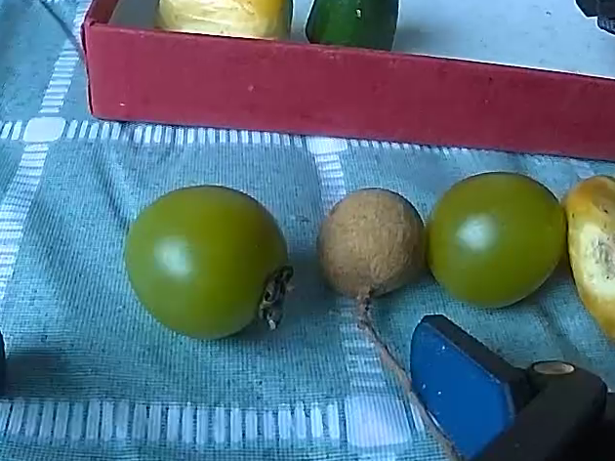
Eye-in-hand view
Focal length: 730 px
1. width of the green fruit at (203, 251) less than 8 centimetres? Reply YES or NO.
YES.
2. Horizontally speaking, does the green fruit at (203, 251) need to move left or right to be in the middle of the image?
Right.
